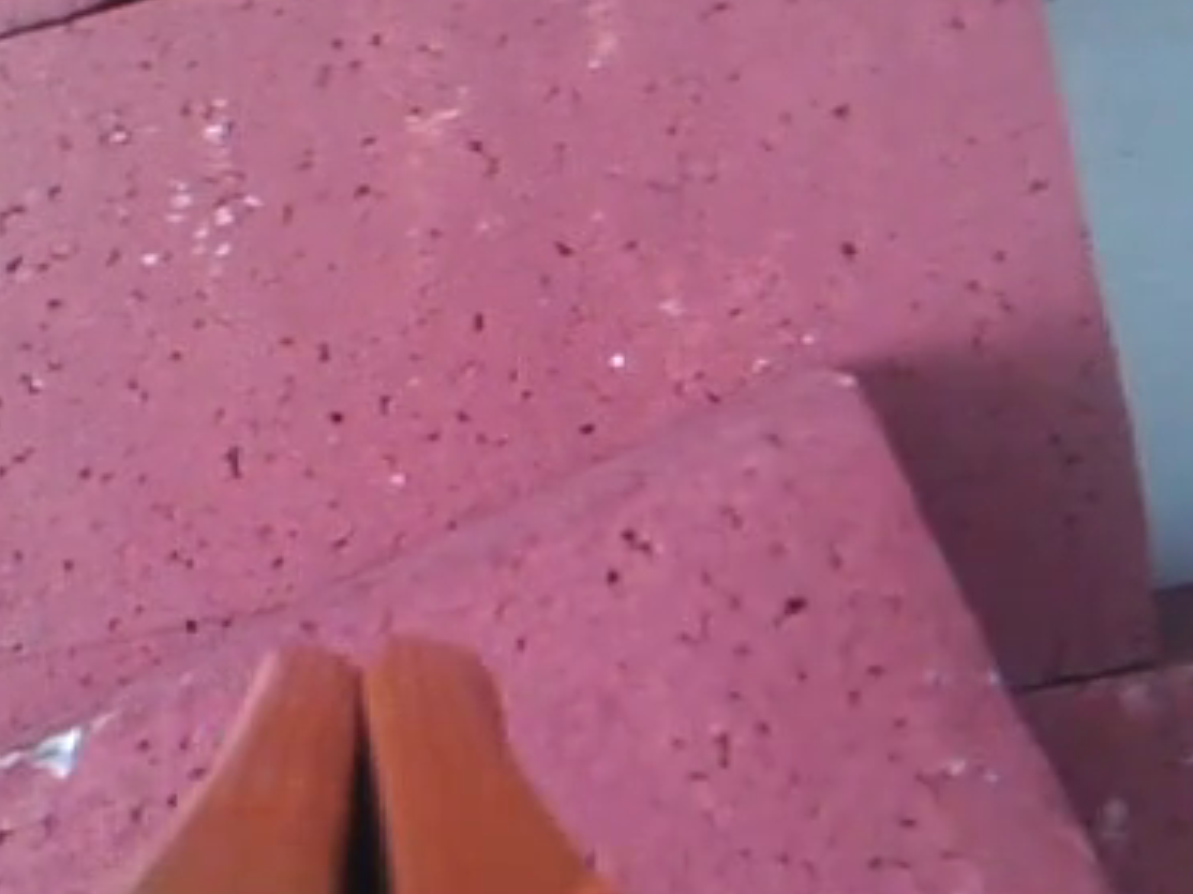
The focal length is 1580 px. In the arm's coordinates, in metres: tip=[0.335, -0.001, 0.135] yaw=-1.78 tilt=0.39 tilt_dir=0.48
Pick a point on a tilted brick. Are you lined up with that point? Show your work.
Tilted brick: at (705, 731)
Where the gripper would land: (481, 613)
Gap right in the picture: about 0.024 m
Gap up in the picture: about -0.010 m
Picture right, in the arm's axes = (cos(yaw), sin(yaw)) = (cos(-1.78), sin(-1.78)) = (-0.208, -0.978)
Picture up, in the arm's axes = (-sin(yaw), cos(yaw)) = (0.978, -0.208)
Move = gap right * picture right + gap up * picture up = 0.024 * (-0.208, -0.978) + (-0.010) * (0.978, -0.208) = (-0.015, -0.021) m
New position = tip + move = (0.335, -0.001) + (-0.015, -0.021) = (0.320, -0.022) m
Length of the move = sqrt((-0.015)^2 + (-0.021)^2) = 0.026 m
Lined up (within 0.02 m)? 0.026 >= 0.02, so no
